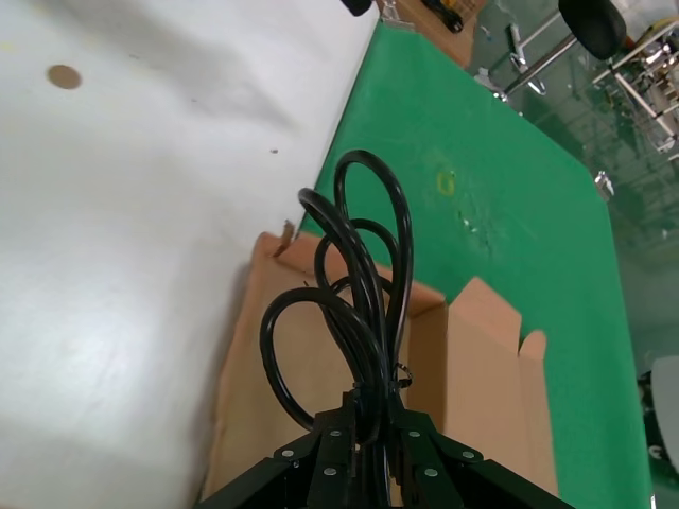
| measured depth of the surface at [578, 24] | 175.6 cm |
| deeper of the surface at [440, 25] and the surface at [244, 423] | the surface at [440, 25] |
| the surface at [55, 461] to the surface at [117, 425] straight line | 3.9 cm |
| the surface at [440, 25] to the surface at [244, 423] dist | 163.8 cm |
